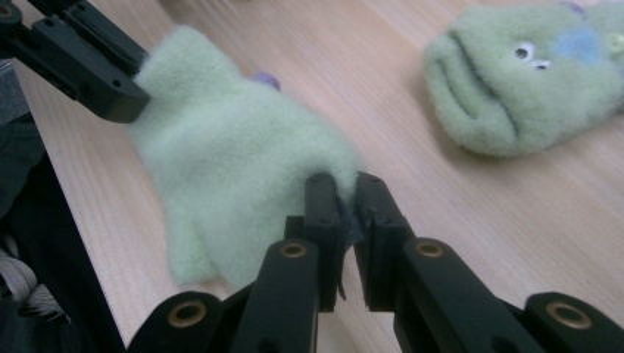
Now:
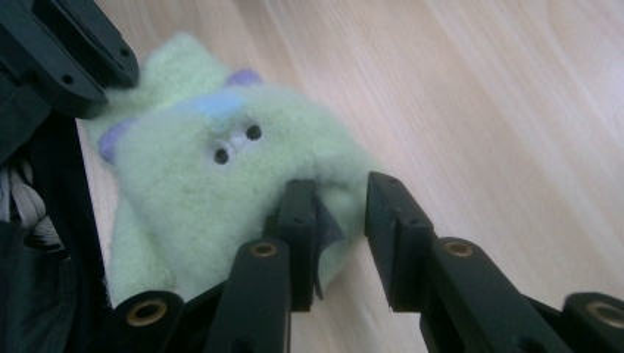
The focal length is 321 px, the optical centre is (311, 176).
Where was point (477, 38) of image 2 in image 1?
[416, 22]
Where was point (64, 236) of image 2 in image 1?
[60, 299]
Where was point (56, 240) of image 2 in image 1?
[53, 307]
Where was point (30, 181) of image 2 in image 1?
[15, 254]
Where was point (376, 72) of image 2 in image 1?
[332, 69]
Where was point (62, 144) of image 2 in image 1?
[44, 209]
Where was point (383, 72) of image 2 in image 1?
[339, 68]
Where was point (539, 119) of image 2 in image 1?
hidden
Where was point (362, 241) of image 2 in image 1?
hidden
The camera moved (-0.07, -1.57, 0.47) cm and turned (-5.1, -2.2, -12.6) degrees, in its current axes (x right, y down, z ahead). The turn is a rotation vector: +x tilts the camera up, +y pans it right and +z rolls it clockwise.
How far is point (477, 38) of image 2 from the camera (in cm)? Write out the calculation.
Match in image 1: (416, 22)
Lens distortion: small
Without the rotation = (416, 22) rotated by (5.1, 2.2, 12.6) degrees = (471, 13)
Disparity in y = 13 - 38 = -25 px
Pixels from centre = 13 - 176 = -163 px
Depth = (focal length · move down - pixels from centre · move ahead) / disparity = (321 · (-1.57) - (-163) · 0.47) / (-25) = (-503.97 - (-76.61)) / (-25) = -427.36 / (-25) = 17.1 cm
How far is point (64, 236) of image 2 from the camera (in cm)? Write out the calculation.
Match in image 1: (60, 299)
Lens distortion: small
Without the rotation = (60, 299) rotated by (5.1, 2.2, 12.6) degrees = (68, 212)
Disparity in y = 212 - 236 = -24 px
Pixels from centre = 212 - 176 = 36 px
Depth = (focal length · move down - pixels from centre · move ahead) / disparity = (321 · (-1.57) - 36 · 0.47) / (-24) = (-503.97 - 16.92) / (-24) = -520.89 / (-24) = 21.7 cm
